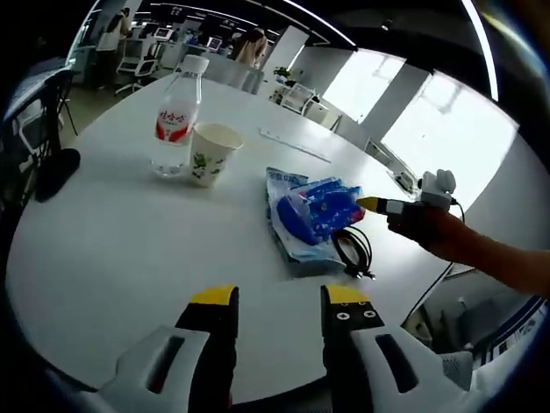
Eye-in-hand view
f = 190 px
Depth to the spot at (252, 287), please. Answer in centimetres. Number only.
19.4
what's the real distance the spot at (371, 92) to the spot at (424, 105)
Answer in centimetres. Number only.
119.0
the round white table at (125, 252) or the spot at (296, 60) nearer to camera
If something is missing from the image, reply "none".
round white table at (125, 252)
When you look at this photo, can you tell me which of the two, the paper cup or the spot at (304, 331), is positioned farther away from the camera that took it? If something is missing from the image, reply "none".
paper cup
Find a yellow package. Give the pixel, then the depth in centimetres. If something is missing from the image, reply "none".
none
Depth to the blue plastic package at (314, 212), please. Answer in centimetres. Number only. If something is missing from the image, reply "none".
29.4
